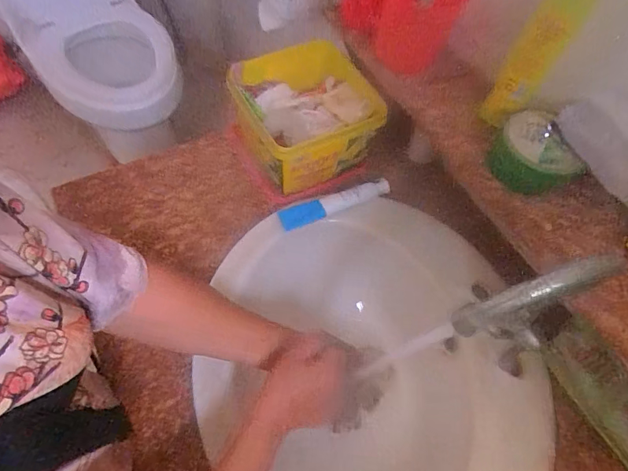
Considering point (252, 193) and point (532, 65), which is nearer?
point (532, 65)

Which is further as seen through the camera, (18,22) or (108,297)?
(18,22)

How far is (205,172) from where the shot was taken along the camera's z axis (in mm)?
656

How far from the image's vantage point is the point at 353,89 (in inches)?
24.07

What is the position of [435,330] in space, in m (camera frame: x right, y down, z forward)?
(0.107, 0.083, 0.350)

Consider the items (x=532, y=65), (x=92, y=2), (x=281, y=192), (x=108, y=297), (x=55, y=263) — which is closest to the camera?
(x=55, y=263)

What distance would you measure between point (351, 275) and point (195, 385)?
27.2 centimetres

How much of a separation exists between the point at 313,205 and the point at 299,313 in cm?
16.7

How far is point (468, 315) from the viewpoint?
1.039 ft

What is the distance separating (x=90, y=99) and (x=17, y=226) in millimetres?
973

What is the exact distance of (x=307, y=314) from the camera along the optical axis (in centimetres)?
61.5

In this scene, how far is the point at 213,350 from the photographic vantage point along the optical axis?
17.16 inches

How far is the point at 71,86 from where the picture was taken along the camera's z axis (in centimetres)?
107.7

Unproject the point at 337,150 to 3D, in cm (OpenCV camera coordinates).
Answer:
(3.4, -12.5, 58.6)

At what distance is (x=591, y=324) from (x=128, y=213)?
1.972 ft

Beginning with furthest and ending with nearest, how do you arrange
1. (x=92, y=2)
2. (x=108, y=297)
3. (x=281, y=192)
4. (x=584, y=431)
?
(x=92, y=2) → (x=281, y=192) → (x=584, y=431) → (x=108, y=297)

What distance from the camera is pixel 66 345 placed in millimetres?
260

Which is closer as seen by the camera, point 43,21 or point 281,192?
point 281,192

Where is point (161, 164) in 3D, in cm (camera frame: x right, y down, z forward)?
(-25.4, -11.9, 66.6)

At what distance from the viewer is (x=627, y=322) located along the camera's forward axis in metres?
0.382

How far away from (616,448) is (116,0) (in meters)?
1.448

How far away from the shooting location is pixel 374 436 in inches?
21.45

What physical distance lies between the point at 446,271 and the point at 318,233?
0.207 metres
